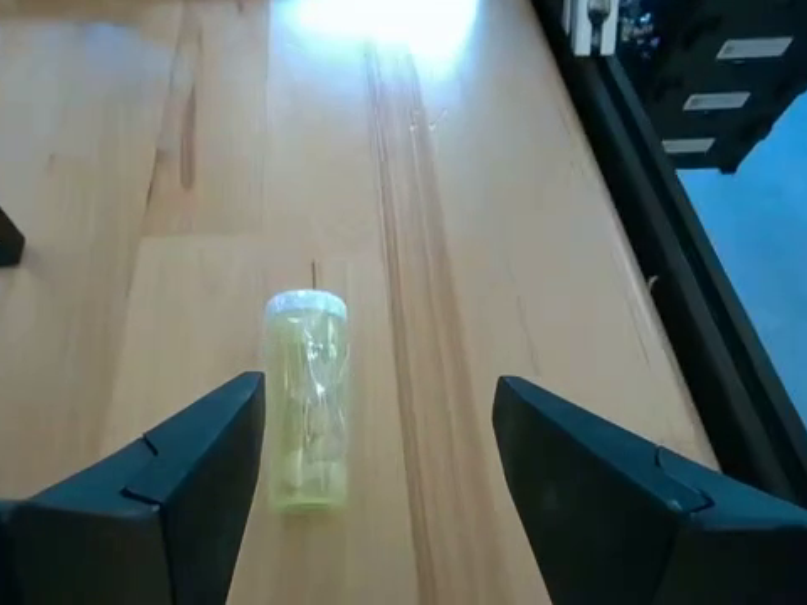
Lining up the fingers on the wooden board @ (232, 152) means moving them 2.1 inches to the left and 1.5 inches up.
Measured from the camera, the yellow bottle @ (306, 345) is 7.0 inches away.
Aligning the TCP with the yellow bottle @ (306, 345) requires a shift to the left.
